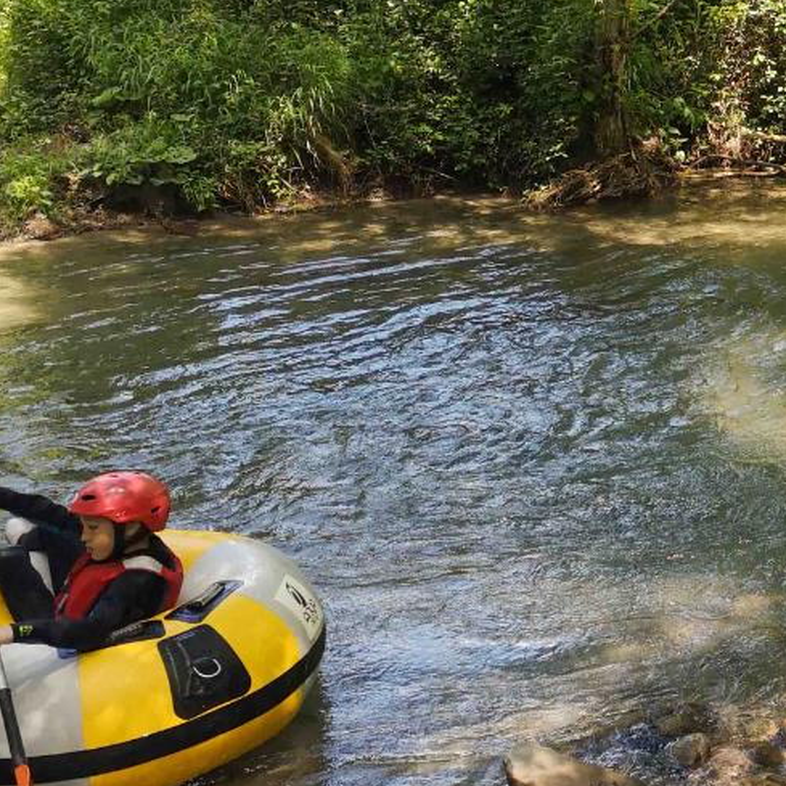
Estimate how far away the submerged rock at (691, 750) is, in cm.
408.2
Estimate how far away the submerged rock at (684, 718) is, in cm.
427.7
